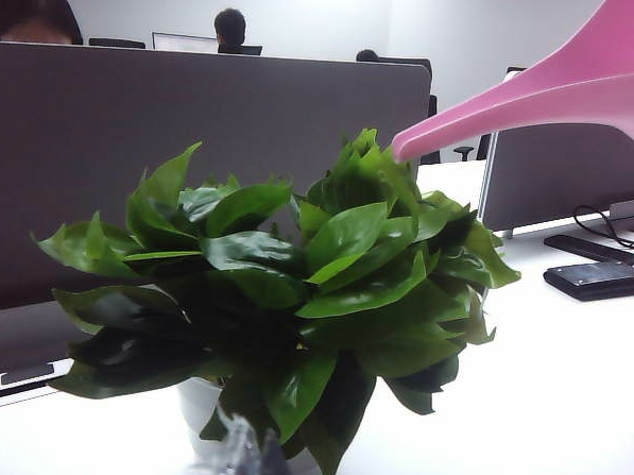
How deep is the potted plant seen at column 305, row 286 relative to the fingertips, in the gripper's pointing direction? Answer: 14.6 cm
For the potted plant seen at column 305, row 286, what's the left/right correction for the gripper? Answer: 0.9 cm right
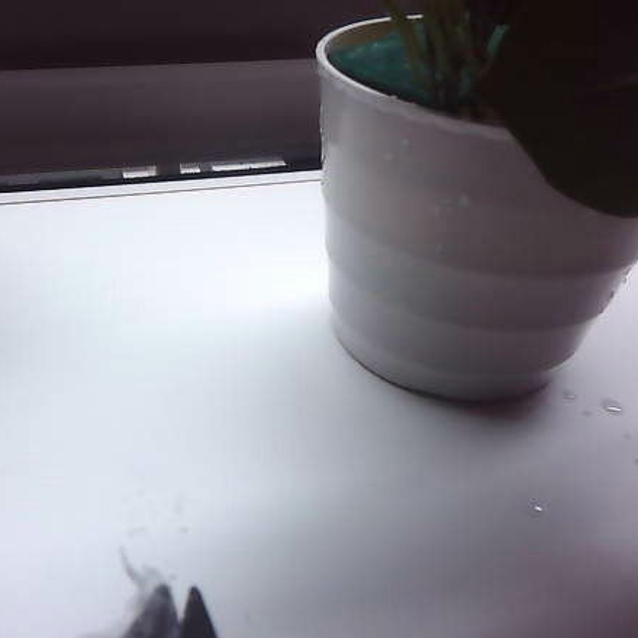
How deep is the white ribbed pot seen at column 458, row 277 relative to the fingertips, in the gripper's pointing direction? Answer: 17.0 cm
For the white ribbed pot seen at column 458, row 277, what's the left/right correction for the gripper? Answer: 9.2 cm right
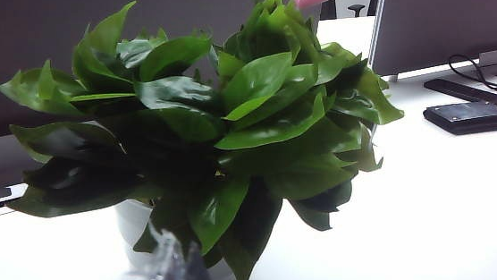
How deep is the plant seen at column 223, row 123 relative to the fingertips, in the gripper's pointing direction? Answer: 14.5 cm
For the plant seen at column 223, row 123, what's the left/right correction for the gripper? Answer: 0.9 cm right
